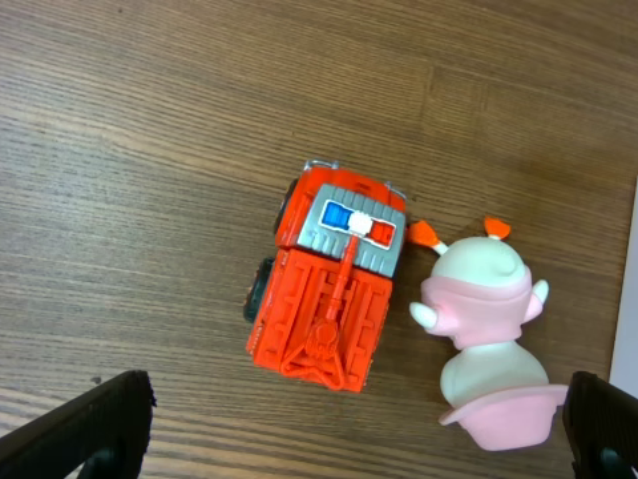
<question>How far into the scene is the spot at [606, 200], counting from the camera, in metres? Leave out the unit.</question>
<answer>0.263</answer>
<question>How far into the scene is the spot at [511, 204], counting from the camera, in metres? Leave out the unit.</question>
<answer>0.254</answer>
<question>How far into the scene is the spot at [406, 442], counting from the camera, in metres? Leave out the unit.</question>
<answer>0.234</answer>
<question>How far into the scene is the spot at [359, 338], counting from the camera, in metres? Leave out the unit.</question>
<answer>0.171</answer>
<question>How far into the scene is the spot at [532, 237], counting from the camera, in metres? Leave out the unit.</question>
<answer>0.254</answer>
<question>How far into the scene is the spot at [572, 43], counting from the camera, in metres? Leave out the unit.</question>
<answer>0.270</answer>
